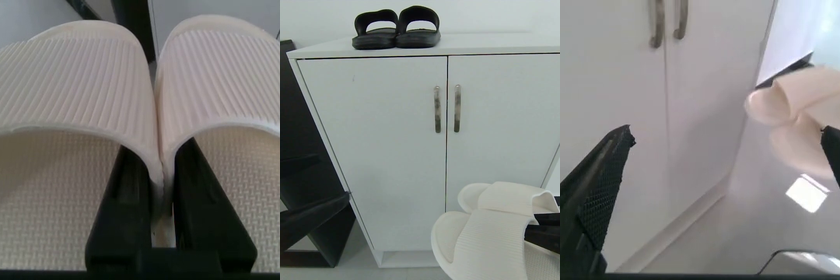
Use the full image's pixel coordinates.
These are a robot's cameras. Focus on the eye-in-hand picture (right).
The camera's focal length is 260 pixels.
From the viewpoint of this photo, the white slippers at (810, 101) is 9 inches away.
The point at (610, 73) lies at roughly 11 inches from the camera.
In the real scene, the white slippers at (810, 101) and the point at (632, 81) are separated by 8 inches, point to point.
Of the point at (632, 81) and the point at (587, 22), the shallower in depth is the point at (587, 22).
